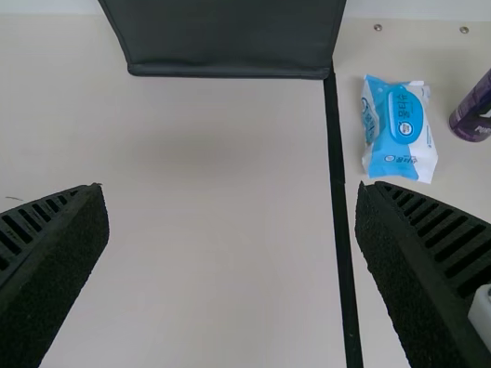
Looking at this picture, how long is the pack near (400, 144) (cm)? around 11.9 cm
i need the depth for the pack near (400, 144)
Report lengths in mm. 434 mm.
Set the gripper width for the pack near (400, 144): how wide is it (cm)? I'd say 7.9 cm.
